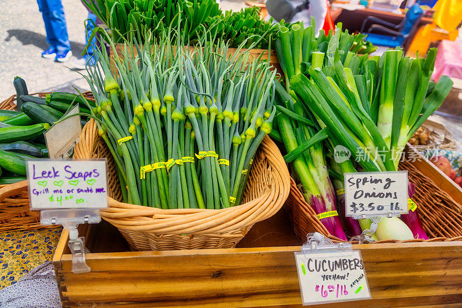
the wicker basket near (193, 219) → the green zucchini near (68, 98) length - 65.2 cm
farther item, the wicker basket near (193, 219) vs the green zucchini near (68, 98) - The green zucchini
